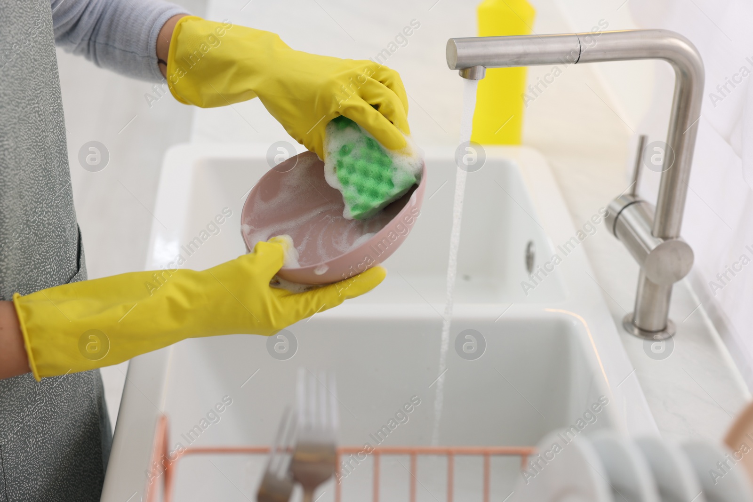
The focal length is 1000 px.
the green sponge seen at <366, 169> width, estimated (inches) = 2.5
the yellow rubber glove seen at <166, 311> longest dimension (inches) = 10.7
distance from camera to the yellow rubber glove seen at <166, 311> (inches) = 29.3
